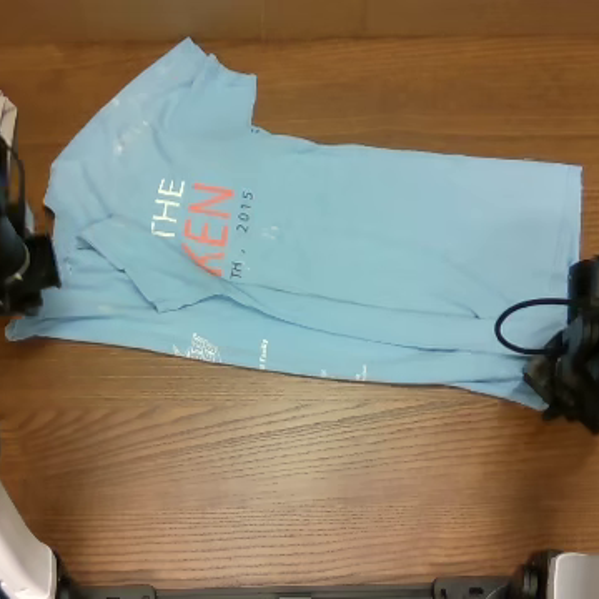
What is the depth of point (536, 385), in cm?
82.5
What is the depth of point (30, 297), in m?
0.811
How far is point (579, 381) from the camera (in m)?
0.731
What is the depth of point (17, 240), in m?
0.759
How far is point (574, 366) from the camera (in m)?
0.722
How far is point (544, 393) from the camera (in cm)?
82.5
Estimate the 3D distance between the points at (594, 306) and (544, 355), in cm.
16.4
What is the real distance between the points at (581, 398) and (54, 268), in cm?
56.1
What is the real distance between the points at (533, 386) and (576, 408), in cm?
4.9
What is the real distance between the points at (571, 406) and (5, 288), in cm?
60.8
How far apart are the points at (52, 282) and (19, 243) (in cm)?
5.5
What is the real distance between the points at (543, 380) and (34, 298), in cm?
55.5
